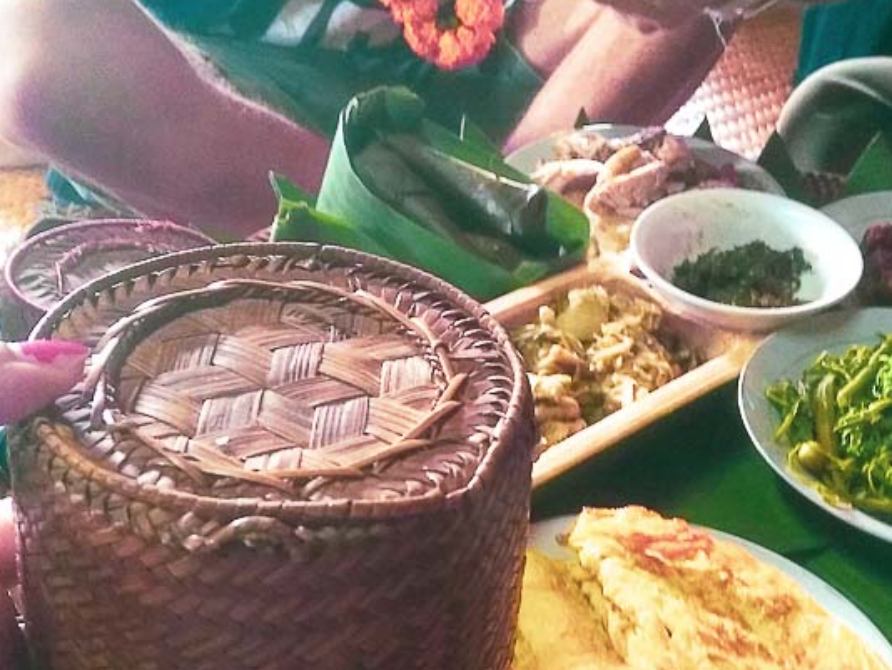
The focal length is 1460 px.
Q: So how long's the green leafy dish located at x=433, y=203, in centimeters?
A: 17.9 centimetres
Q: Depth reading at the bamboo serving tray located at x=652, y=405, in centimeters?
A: 71.6 centimetres
